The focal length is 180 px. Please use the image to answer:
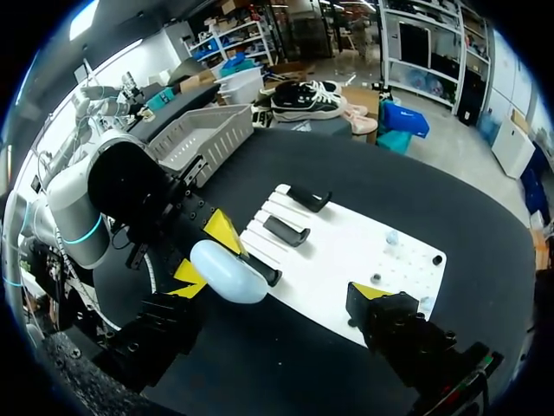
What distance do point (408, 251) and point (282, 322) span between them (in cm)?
19.1

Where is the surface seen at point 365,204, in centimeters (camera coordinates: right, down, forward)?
(13.2, -2.0, 26.3)

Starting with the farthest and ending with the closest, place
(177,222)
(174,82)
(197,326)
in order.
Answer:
(174,82), (177,222), (197,326)

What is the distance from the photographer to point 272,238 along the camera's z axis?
0.860 ft

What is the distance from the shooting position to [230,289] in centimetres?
9.4

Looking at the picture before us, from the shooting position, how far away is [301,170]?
0.33m

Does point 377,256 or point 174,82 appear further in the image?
point 174,82

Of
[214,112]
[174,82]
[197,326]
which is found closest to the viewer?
[197,326]

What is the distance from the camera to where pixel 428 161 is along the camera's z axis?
1141 millimetres

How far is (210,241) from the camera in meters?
0.11

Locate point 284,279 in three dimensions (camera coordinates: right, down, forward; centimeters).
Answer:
(0.5, 8.1, 22.9)

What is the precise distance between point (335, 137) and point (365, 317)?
37.7cm

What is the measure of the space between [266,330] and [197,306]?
0.17 meters

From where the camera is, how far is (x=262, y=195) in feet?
1.05

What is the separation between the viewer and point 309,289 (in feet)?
0.70

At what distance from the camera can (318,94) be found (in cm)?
56.4

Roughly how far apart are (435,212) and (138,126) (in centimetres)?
220.9

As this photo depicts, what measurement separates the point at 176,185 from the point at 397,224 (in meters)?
0.28

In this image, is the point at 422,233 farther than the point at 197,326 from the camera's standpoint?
Yes

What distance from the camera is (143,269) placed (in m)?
0.30

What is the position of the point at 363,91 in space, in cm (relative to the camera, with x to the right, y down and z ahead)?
(56.9, -86.3, 93.5)

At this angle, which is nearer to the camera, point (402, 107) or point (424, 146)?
point (402, 107)

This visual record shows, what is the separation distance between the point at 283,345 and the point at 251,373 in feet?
0.21
